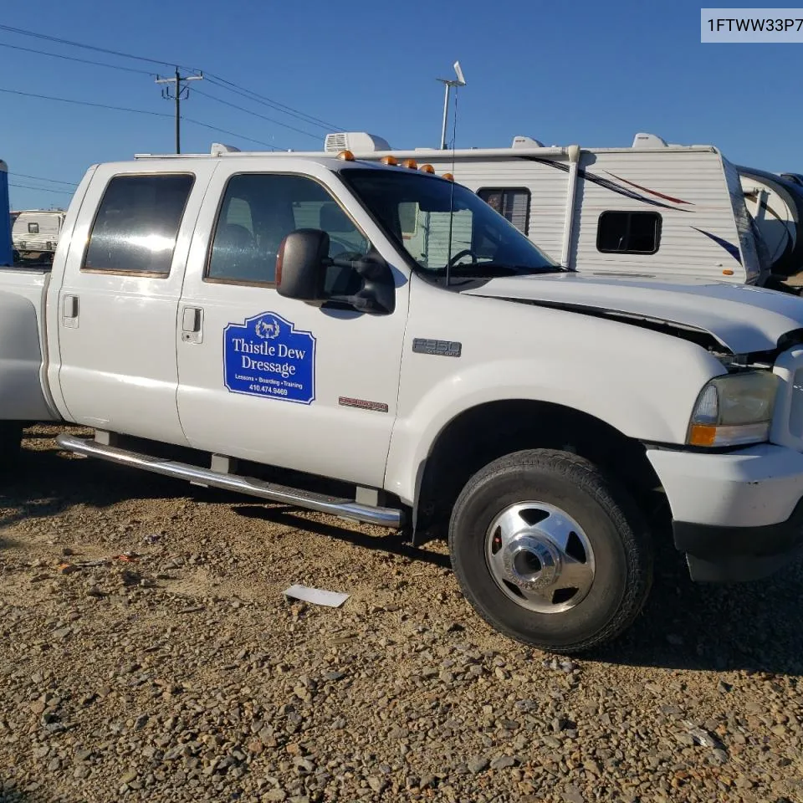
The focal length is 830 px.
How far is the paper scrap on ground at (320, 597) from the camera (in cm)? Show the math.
Edges: (283, 590), (345, 602)
True size ≈ 30.1 cm
Size in pixels = √((345 - 283)² + (602 - 590)²) = 63 px
Depth = focal length · true size / size in pixels = 830 · 30.1 / 63 = 396.6 cm
